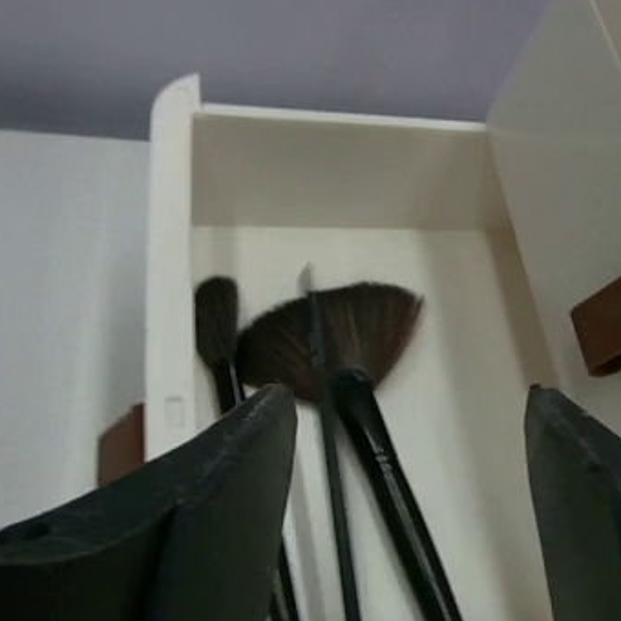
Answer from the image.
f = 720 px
Would the gripper still be short of the pulled-out drawer located at <431, 194> after advancing 40 cm in the direction it points? Yes or no?
Answer:
no
Tell me the distance from the viewpoint to the fan brush located at <349, 331>. (Unit: centimeters)
Answer:
28.6 cm
Sideways adjustment for the pulled-out drawer located at <431, 194>? (Unit: centimeters)
Answer:
right: 1.0 cm
Sideways move to line up with the fan brush located at <349, 331>, please. (Unit: centimeters)
Answer:
left: 2.3 cm
Q: how far are the fingertips from the small round brush located at <216, 320>? (Unit: centimeters)
Answer:
14.5 cm
